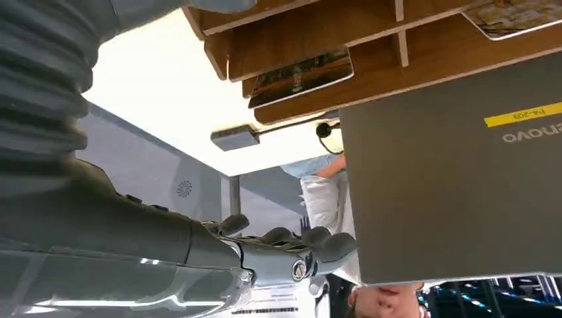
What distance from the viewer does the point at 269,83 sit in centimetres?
15.6

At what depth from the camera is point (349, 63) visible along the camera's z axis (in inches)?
5.32

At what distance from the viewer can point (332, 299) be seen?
1736 millimetres

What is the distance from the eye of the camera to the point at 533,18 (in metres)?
0.111

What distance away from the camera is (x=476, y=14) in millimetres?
128

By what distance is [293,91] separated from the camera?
137 mm

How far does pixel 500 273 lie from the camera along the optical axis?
0.682 feet
